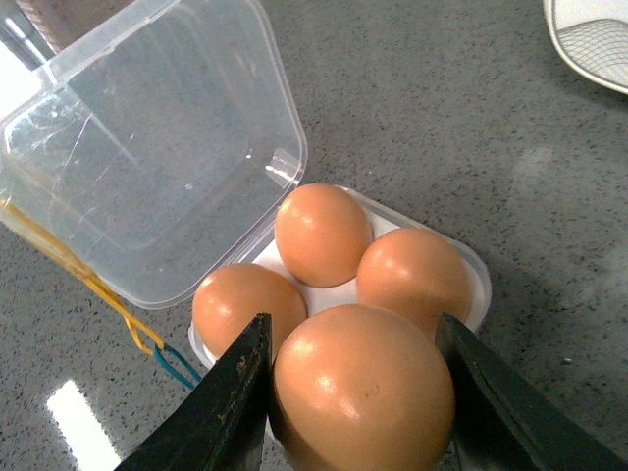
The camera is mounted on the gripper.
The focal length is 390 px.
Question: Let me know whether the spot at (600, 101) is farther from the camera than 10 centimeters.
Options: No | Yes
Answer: Yes

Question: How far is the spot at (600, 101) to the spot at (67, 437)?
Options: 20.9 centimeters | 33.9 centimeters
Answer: 33.9 centimeters

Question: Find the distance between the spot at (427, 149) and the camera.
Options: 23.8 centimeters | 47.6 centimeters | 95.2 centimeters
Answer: 23.8 centimeters

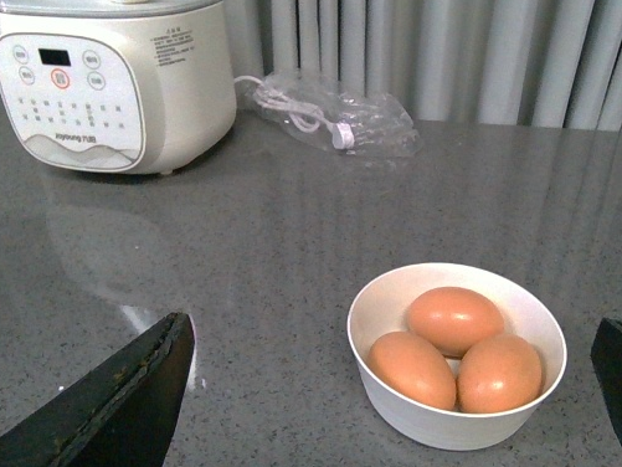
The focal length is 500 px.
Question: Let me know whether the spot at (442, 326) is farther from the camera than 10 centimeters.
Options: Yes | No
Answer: Yes

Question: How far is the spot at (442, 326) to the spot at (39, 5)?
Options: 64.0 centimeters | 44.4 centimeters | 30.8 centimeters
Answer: 44.4 centimeters

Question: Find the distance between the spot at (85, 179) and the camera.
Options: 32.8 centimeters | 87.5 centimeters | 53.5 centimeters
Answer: 53.5 centimeters

